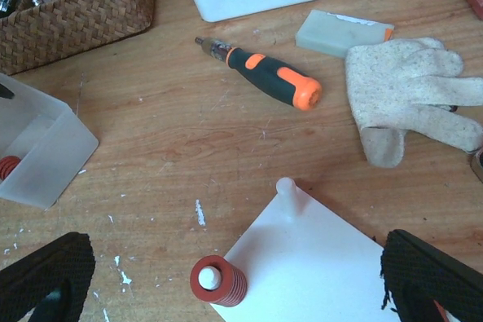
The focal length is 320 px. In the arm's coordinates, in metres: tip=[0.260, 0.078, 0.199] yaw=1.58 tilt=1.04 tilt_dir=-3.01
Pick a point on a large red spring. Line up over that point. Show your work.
Large red spring: at (229, 293)
Where the gripper would land: (288, 299)
Error right in the image ≈ -0.034 m
Error up in the image ≈ 0.001 m
Image right, in the arm's axes = (cos(yaw), sin(yaw)) = (cos(1.58), sin(1.58)) = (-0.009, 1.000)
Image up, in the arm's axes = (-sin(yaw), cos(yaw)) = (-1.000, -0.009)
Move = error right × image right + error up × image up = -0.034 × (-0.009, 1.000) + 0.001 × (-1.000, -0.009) = (-0.001, -0.034) m
Goal = tip + move = (0.260, 0.078) + (-0.001, -0.034) = (0.259, 0.044) m
Length of the move = √((-0.001)² + (-0.034)²) = 0.034 m
Lined up already (within 0.02 m)? 0.034 ≥ 0.02, so no
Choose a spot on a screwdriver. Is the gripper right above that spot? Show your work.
Screwdriver: at (275, 77)
Where the gripper would land: (288, 299)
Error right in the image ≈ 0.007 m (as if seen from straight overhead; perspective puts the point's pixel left of the landing spot)
Error up in the image ≈ 0.201 m
Image right, in the arm's axes = (cos(yaw), sin(yaw)) = (cos(1.58), sin(1.58)) = (-0.009, 1.000)
Image up, in the arm's axes = (-sin(yaw), cos(yaw)) = (-1.000, -0.009)
Move = error right × image right + error up × image up = 0.007 × (-0.009, 1.000) + 0.201 × (-1.000, -0.009) = (-0.201, 0.005) m
Goal = tip + move = (0.260, 0.078) + (-0.201, 0.005) = (0.059, 0.083) m
Length of the move = √((-0.201)² + 0.005²) = 0.201 m
Lined up (within 0.02 m)? 0.201 ≥ 0.02, so no
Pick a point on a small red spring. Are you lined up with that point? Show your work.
Small red spring: at (7, 163)
Where the gripper would land: (288, 299)
Error right in the image ≈ -0.301 m
Error up in the image ≈ 0.141 m
Image right, in the arm's axes = (cos(yaw), sin(yaw)) = (cos(1.58), sin(1.58)) = (-0.009, 1.000)
Image up, in the arm's axes = (-sin(yaw), cos(yaw)) = (-1.000, -0.009)
Move = error right × image right + error up × image up = -0.301 × (-0.009, 1.000) + 0.141 × (-1.000, -0.009) = (-0.138, -0.302) m
Goal = tip + move = (0.260, 0.078) + (-0.138, -0.302) = (0.122, -0.224) m
Length of the move = √((-0.138)² + (-0.302)²) = 0.332 m
Lined up (within 0.02 m)? 0.332 ≥ 0.02, so no
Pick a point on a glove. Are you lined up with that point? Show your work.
Glove: at (404, 86)
Where the gripper would land: (288, 299)
Error right in the image ≈ 0.127 m
Error up in the image ≈ 0.179 m
Image right, in the arm's axes = (cos(yaw), sin(yaw)) = (cos(1.58), sin(1.58)) = (-0.009, 1.000)
Image up, in the arm's axes = (-sin(yaw), cos(yaw)) = (-1.000, -0.009)
Move = error right × image right + error up × image up = 0.127 × (-0.009, 1.000) + 0.179 × (-1.000, -0.009) = (-0.180, 0.125) m
Goal = tip + move = (0.260, 0.078) + (-0.180, 0.125) = (0.080, 0.203) m
Length of the move = √((-0.180)² + 0.125²) = 0.219 m
Lined up (within 0.02 m)? 0.219 ≥ 0.02, so no
